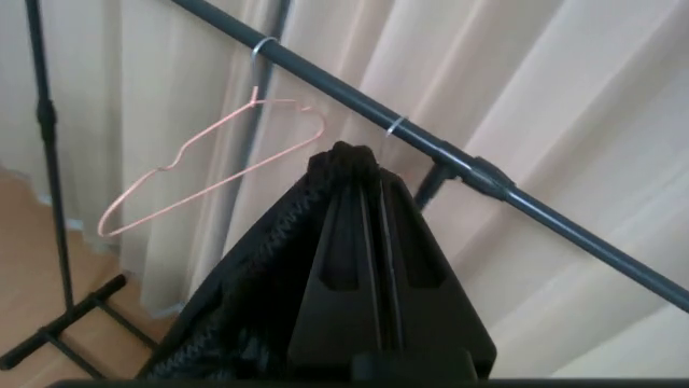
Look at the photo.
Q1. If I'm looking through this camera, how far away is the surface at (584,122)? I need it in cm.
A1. Measured from the camera, the surface at (584,122) is 51.0 centimeters away.

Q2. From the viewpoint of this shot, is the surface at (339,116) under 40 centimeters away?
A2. No

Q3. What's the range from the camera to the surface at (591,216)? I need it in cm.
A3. The surface at (591,216) sits 51.8 centimeters from the camera.

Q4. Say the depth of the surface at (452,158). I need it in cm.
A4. The distance between the lens and the surface at (452,158) is 37.0 centimeters.

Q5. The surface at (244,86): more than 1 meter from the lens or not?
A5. No

